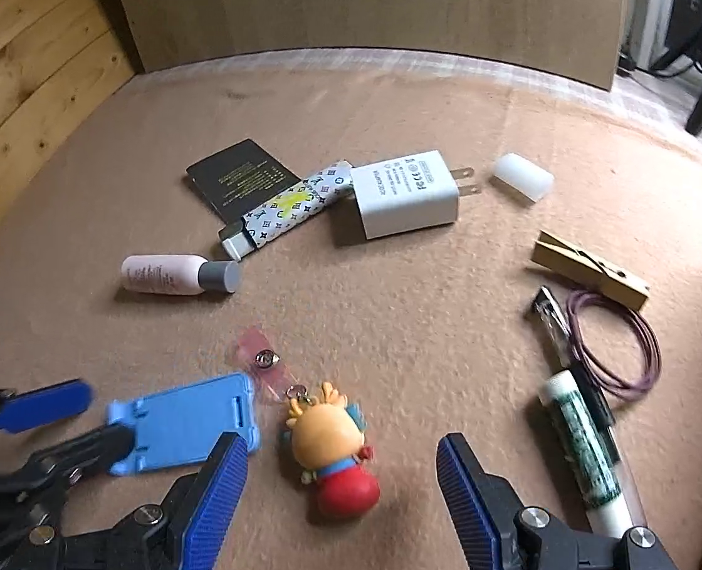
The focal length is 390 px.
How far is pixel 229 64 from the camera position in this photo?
1.189ft

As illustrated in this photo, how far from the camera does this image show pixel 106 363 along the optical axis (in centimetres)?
18.0

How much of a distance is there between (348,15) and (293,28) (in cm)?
6.3

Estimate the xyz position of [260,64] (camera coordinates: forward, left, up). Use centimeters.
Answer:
(34.2, 8.9, 22.9)

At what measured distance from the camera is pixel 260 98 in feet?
0.957

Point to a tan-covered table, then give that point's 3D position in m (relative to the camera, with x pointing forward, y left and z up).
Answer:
(401,93), at (0.258, -0.037, 0.142)

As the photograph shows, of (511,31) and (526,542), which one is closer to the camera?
(526,542)

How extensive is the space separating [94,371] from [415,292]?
0.178 m

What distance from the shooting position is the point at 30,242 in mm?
273

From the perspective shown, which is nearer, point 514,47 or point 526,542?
point 526,542

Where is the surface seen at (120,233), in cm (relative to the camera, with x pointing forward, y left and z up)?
(23.6, 16.0, 4.1)

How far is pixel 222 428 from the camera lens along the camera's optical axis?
145 millimetres

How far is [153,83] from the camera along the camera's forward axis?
0.392 meters

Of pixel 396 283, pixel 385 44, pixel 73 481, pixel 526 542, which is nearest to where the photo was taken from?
pixel 526 542

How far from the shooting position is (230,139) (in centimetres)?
26.4

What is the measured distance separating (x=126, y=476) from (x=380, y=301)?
0.479 ft

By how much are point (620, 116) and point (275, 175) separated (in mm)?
260

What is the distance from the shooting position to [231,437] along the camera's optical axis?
10.6 cm
